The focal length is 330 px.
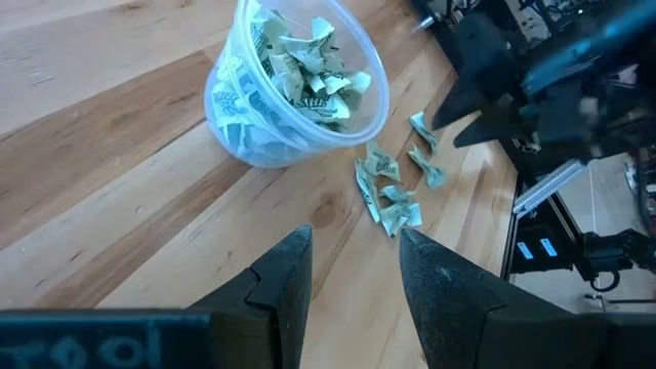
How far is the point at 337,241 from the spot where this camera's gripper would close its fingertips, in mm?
163

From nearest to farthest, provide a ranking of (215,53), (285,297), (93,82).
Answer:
(285,297) < (93,82) < (215,53)

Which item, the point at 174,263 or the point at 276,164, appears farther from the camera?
the point at 276,164

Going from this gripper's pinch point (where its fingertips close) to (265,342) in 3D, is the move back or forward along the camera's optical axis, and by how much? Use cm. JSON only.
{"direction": "back", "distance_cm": 4.9}

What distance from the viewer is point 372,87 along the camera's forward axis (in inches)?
8.66

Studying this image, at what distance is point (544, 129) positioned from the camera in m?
0.283

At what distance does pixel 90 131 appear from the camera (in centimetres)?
17.9

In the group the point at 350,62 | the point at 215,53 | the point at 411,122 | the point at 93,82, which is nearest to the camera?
the point at 93,82

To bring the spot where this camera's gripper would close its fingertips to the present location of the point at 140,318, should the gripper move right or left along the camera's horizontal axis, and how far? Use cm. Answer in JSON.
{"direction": "left", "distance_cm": 3.0}

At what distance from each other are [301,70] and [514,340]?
17.0 centimetres

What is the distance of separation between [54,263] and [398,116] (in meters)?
0.334

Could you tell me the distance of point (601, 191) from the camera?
3.282 meters

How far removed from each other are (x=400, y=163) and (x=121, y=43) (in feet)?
0.867

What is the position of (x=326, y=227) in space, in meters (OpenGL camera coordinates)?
(-0.003, -0.031, -0.268)

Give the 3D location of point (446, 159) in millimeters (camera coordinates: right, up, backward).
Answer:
(150, 37, -429)

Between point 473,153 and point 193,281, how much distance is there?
0.427 metres

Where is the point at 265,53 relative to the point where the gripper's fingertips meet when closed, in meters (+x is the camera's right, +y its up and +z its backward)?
(-0.045, 0.092, -0.070)

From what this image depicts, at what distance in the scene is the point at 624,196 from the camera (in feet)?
12.562

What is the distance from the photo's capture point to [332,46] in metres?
0.209

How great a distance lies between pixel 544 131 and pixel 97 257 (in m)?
0.334

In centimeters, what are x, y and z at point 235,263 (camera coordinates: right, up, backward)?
(-6.0, -4.8, -21.0)

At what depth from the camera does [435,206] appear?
1.244 ft

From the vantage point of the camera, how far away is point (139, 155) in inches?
7.55

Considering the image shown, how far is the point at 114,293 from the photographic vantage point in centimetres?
16.5

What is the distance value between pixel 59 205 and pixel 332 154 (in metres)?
0.195

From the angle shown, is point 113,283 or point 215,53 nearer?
point 113,283

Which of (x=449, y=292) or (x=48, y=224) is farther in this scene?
(x=48, y=224)
